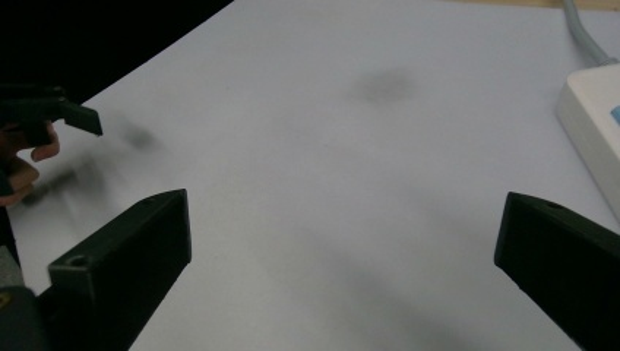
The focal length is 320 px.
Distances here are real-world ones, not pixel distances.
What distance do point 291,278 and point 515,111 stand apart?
0.660 ft

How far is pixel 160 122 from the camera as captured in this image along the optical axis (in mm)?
389

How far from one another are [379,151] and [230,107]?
0.624 feet

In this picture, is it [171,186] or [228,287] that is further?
[171,186]

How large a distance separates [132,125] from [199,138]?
0.130 metres

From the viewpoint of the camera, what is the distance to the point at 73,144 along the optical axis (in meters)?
0.424

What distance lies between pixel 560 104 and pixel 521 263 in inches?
7.37

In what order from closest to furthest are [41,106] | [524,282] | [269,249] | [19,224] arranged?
[524,282], [269,249], [41,106], [19,224]

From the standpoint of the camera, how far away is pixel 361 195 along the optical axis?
0.754ft

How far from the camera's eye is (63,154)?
1.341 ft

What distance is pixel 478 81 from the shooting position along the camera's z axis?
0.870 feet

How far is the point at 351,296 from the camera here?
0.618ft

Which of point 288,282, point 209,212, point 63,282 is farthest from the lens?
point 209,212

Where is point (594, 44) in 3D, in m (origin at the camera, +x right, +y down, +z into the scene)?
(0.215, -0.099, 0.239)

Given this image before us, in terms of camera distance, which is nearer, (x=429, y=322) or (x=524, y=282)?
(x=524, y=282)

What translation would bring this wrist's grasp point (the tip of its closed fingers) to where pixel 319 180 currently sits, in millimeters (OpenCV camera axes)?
(-1, -2, 140)

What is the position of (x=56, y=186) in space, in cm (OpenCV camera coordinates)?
(-29.5, 1.3, 36.7)

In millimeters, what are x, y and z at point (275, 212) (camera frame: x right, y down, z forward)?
(-26, 29, 246)

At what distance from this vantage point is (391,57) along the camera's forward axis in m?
0.324

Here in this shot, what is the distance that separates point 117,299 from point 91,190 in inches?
13.47

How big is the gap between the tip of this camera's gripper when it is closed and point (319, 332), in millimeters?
108

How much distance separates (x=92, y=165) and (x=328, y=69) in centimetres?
29.7

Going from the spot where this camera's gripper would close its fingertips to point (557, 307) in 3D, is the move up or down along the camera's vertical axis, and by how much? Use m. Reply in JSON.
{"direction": "down", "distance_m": 0.024}

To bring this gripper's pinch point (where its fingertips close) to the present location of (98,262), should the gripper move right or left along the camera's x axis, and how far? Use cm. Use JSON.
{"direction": "left", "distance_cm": 4.8}

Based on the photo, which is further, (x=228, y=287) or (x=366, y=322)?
(x=228, y=287)

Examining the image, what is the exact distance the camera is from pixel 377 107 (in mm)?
283

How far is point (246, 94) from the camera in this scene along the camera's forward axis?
367 mm
